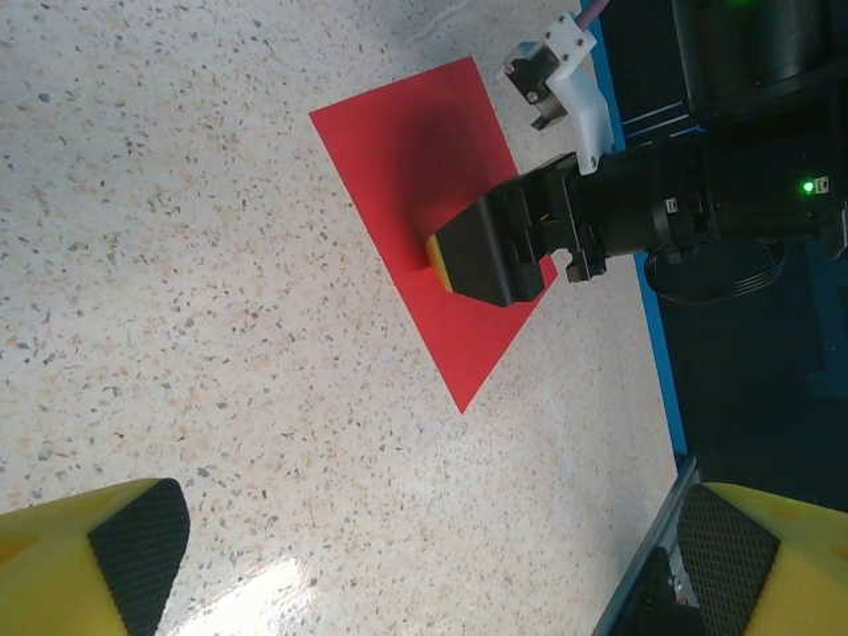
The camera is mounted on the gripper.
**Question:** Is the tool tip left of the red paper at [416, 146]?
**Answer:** No.

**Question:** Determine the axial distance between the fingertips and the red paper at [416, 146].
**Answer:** 0.278 meters.

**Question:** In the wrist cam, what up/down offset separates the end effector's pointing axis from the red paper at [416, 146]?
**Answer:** 0.020 meters up.

